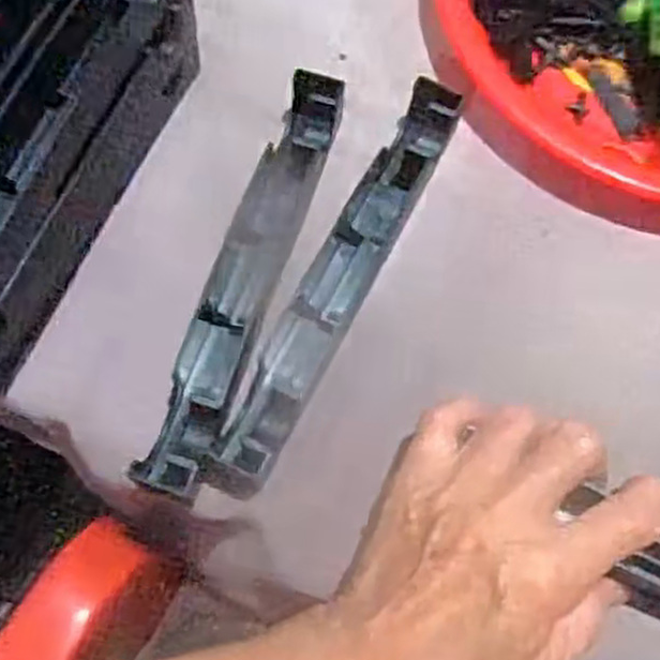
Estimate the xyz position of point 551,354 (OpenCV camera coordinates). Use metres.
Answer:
(0.104, 0.011, 0.396)

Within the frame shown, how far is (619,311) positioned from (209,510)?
0.209 metres

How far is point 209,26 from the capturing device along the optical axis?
0.418m

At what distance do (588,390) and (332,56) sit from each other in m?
0.208

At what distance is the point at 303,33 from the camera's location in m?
0.426

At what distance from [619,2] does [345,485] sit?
27.4 cm

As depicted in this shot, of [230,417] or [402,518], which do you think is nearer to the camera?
[402,518]

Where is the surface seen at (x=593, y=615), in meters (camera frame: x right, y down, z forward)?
(0.097, 0.104, 0.315)

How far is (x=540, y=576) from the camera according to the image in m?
0.274

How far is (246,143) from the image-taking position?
409mm

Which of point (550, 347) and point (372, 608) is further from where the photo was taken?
point (550, 347)

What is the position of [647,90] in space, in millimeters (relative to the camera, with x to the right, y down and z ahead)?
(158, -119, 413)

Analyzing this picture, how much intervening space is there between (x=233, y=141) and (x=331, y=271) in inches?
3.45

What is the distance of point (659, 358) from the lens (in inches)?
15.52

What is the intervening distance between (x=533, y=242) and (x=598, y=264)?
3.3 centimetres

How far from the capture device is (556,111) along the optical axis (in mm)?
408

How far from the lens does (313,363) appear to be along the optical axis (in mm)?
369

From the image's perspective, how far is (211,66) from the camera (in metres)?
0.409

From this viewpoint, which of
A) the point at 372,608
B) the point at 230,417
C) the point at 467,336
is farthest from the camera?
the point at 467,336

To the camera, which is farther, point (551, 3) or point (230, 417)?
point (551, 3)

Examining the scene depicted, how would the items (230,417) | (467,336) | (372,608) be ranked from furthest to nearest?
1. (467,336)
2. (230,417)
3. (372,608)

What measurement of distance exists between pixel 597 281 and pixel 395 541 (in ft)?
0.568

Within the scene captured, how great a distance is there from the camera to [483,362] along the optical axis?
15.50 inches
